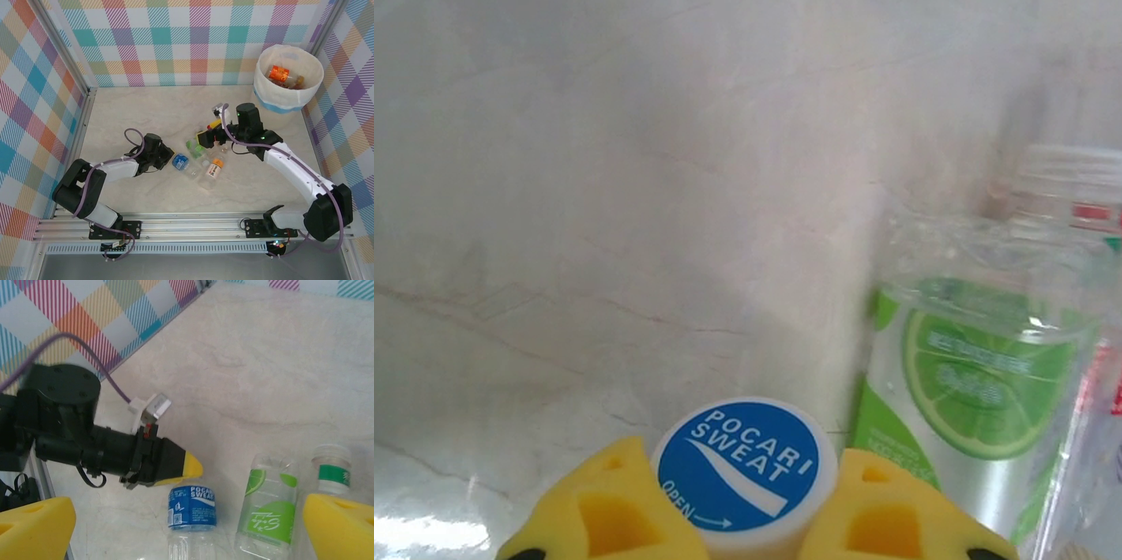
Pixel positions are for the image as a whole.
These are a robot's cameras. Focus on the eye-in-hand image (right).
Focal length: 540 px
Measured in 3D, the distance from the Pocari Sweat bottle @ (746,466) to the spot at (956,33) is 6 inches.
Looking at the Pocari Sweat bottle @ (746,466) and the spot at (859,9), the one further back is the spot at (859,9).
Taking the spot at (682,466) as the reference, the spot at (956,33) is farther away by 4 inches.
